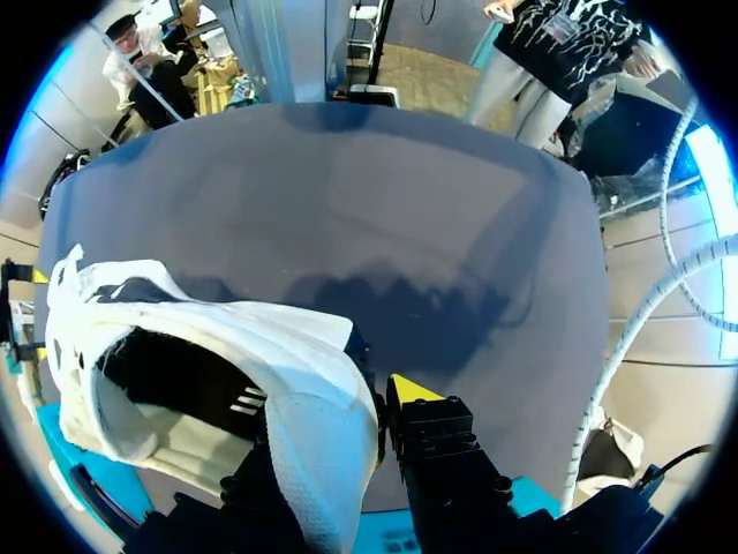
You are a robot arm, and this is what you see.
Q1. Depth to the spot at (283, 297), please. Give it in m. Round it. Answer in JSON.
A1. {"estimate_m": 0.28}

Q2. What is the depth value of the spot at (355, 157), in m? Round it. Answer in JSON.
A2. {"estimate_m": 0.31}

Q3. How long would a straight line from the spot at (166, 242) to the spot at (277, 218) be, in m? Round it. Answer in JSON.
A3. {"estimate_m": 0.18}

